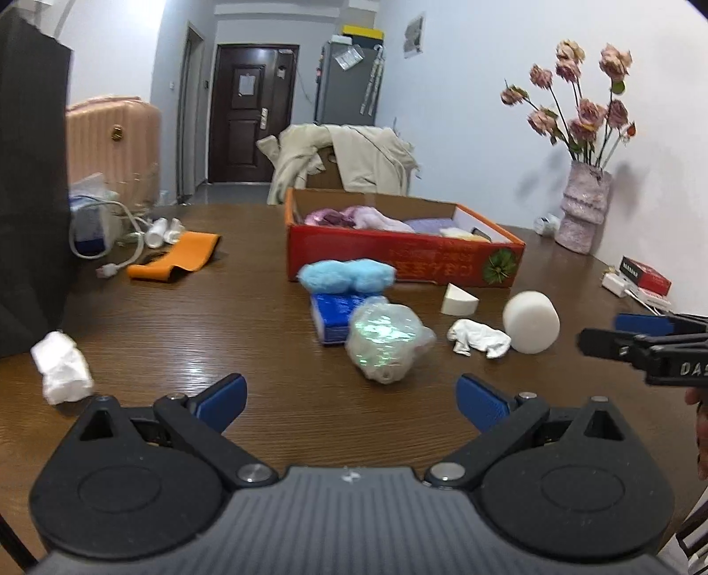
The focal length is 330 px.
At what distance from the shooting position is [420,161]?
75.01 inches

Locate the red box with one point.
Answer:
[398, 261]

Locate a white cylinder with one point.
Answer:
(531,321)

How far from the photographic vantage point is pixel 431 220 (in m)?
0.556

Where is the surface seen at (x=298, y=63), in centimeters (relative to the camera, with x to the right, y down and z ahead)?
(-73.5, -316.9, 367.8)

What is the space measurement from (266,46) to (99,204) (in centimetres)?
457.0

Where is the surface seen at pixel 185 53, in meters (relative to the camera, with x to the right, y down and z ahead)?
(-1.779, -2.578, 2.471)

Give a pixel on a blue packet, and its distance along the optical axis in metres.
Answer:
(332, 316), 0.282 metres

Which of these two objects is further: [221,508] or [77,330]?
[77,330]

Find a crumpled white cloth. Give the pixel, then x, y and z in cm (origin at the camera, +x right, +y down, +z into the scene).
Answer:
(479, 338), at (12.3, 4.2, 30.2)

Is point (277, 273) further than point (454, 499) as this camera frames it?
Yes

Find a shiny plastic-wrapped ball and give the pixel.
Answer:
[383,343]

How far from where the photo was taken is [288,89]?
12.672ft

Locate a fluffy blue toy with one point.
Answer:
(346, 274)

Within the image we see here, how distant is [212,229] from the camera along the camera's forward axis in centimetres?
51.5

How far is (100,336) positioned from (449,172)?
5.428 ft

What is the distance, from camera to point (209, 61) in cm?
325.9

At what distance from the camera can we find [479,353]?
300mm

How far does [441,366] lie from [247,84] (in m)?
4.774

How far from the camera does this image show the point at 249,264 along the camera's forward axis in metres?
0.410

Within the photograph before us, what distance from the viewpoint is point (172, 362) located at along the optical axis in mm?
237

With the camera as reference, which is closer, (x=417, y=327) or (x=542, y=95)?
(x=417, y=327)

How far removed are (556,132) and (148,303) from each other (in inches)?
36.04
